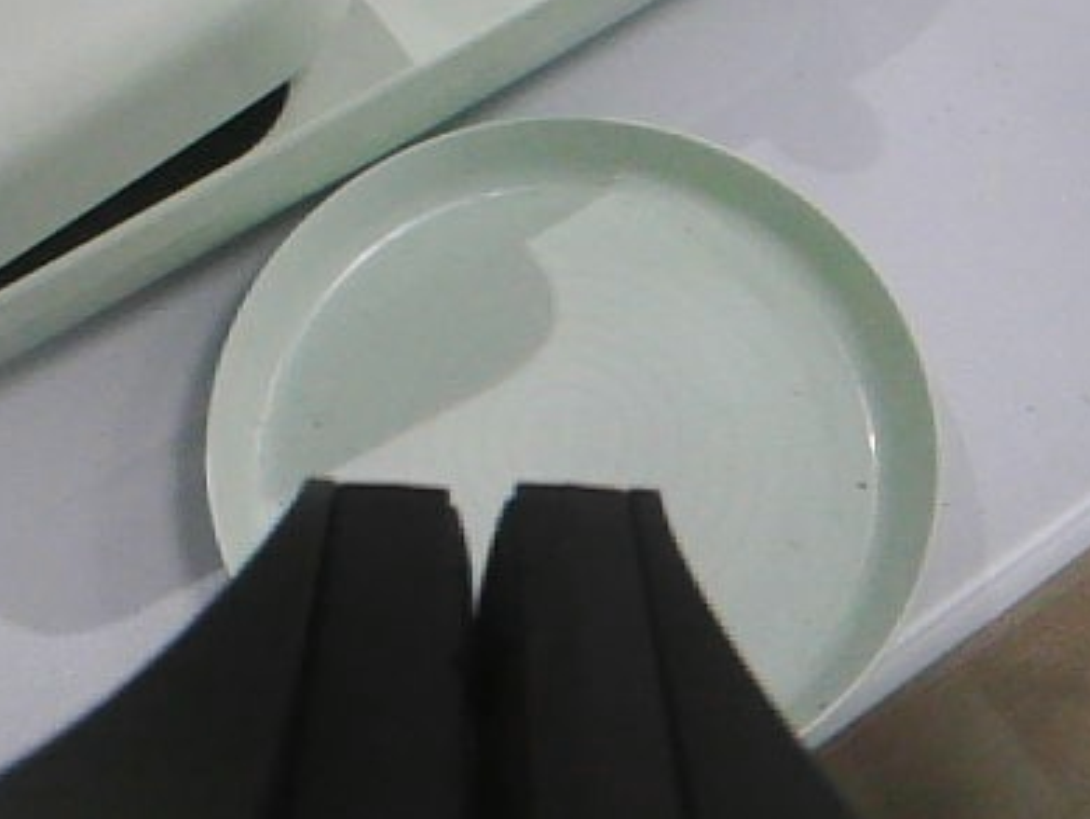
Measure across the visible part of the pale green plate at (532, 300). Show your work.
Actual span ≈ 18.3 cm
Opposite edges: (249, 290), (934, 487)
Span in the image = sqrt((934 - 249)^2 + (487 - 290)^2) = 713 px
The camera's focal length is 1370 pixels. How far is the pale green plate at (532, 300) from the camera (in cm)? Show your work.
Depth = focal length * actual span / span in the image = 1370 * 18.3 / 713 = 35.2 cm
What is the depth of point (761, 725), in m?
0.085
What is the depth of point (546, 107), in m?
0.417
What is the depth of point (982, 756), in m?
1.056
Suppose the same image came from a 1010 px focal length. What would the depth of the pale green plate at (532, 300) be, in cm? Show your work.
Depth = focal length * actual span / span in the image = 1010 * 18.3 / 713 = 25.9 cm
